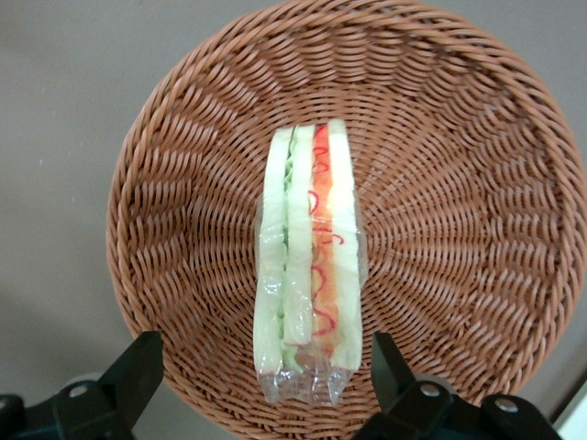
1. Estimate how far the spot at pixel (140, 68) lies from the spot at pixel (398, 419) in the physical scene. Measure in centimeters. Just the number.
27.2
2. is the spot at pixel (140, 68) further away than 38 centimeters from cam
no
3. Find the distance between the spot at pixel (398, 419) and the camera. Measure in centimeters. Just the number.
8.8
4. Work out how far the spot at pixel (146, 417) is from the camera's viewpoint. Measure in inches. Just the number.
12.0
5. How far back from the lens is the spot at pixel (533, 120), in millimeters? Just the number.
196
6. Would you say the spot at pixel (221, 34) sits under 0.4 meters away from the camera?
yes
